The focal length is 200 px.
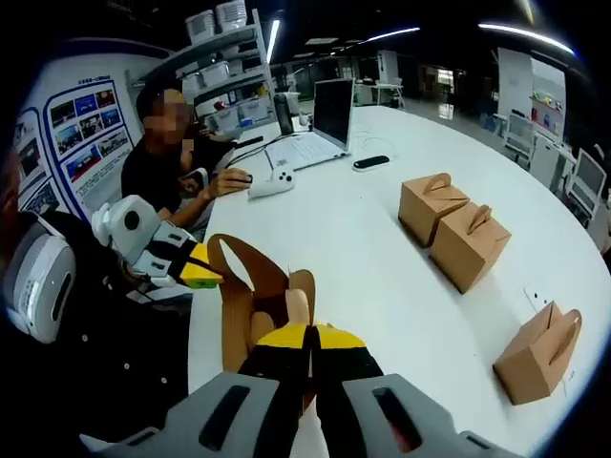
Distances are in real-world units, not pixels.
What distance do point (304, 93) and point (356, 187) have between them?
624.4cm

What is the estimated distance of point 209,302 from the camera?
30.7 cm

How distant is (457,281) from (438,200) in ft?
0.43

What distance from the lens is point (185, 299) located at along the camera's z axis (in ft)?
1.61

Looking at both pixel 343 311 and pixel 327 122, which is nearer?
pixel 343 311

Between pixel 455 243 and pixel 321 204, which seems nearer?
pixel 455 243

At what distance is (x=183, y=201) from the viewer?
924mm

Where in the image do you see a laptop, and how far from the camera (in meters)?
(329, 114), 0.674 meters

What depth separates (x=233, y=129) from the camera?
5.923 ft

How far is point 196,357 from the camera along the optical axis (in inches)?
9.08

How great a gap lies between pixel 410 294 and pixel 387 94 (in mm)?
6351

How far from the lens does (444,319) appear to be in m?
0.22

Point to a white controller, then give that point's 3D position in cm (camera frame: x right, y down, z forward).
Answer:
(272, 178), at (-9.9, -13.5, 51.2)

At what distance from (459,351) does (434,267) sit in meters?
0.15

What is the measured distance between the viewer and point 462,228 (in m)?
0.22

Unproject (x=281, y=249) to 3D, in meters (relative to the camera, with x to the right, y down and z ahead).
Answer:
(-0.055, 0.036, 0.376)

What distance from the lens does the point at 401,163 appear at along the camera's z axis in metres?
0.56

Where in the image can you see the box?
(239,320)

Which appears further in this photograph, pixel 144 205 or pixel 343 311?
pixel 343 311

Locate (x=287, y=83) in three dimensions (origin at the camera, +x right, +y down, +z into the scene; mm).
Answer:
(-684, -4441, 4888)

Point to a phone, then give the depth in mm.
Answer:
(370,162), 554 mm

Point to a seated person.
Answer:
[172, 143]
